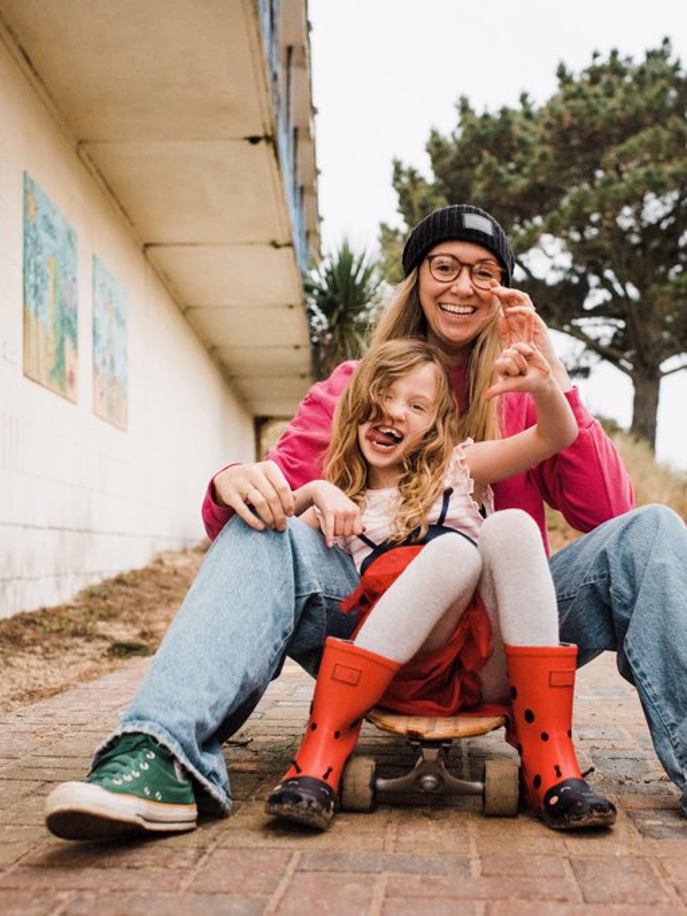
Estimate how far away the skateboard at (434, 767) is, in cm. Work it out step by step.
Edge pixels: (342, 776), (520, 782)
True span ~ 36.0 cm
Apparent span = sqrt((520 - 342)**2 + (782 - 776)**2) = 178 px
Focal length ~ 980 px
Depth = focal length * true span / apparent span = 980 * 36.0 / 178 = 198.2 cm
